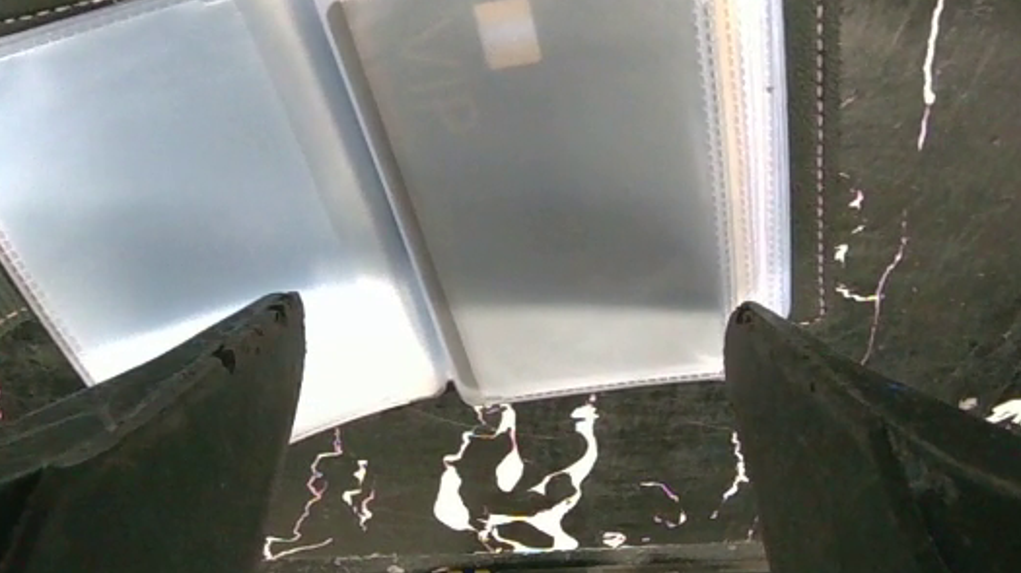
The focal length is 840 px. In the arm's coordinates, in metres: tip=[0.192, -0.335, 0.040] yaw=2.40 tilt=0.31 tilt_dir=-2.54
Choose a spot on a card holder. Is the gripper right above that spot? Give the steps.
Card holder: pixel (518, 197)
Where the gripper would land: (508, 294)
Error right in the picture ≈ 0.002 m
Error up in the picture ≈ 0.022 m
Picture right, in the arm's axes = (cos(yaw), sin(yaw)) = (cos(2.40), sin(2.40)) = (-0.737, 0.675)
Picture up, in the arm's axes = (-sin(yaw), cos(yaw)) = (-0.675, -0.737)
Move = error right · picture right + error up · picture up = 0.002 · (-0.737, 0.675) + 0.022 · (-0.675, -0.737) = (-0.016, -0.015) m
Target = tip + move = (0.192, -0.335) + (-0.016, -0.015) = (0.176, -0.350) m
Distance to move = √((-0.016)² + (-0.015)²) = 0.022 m
Lined up (within 0.02 m)? 0.022 ≥ 0.02, so no
